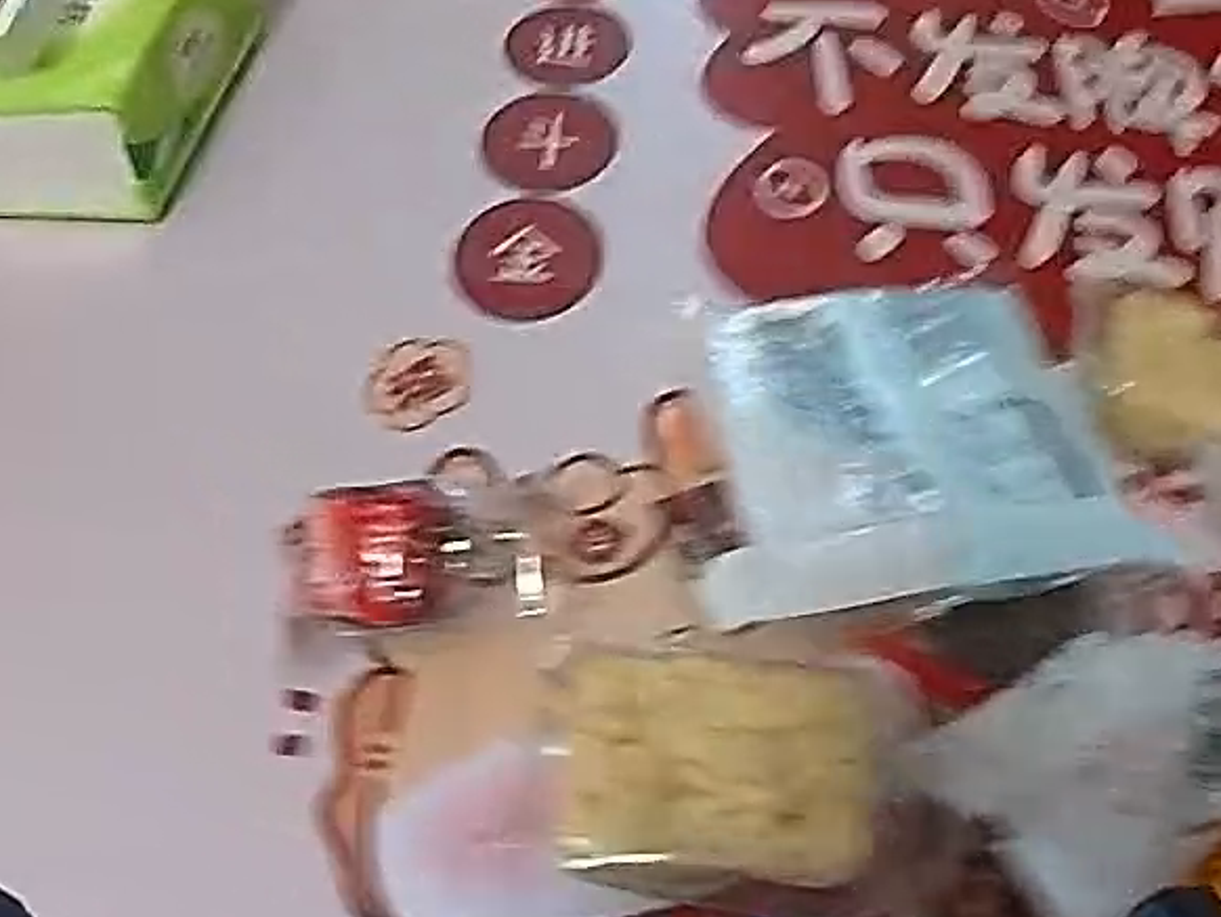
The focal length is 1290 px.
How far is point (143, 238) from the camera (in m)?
0.482
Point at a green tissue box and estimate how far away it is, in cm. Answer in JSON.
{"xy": [87, 91], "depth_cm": 43.9}
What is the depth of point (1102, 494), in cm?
33.2
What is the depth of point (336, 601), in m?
0.362
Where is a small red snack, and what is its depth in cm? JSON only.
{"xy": [378, 544], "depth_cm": 36.1}
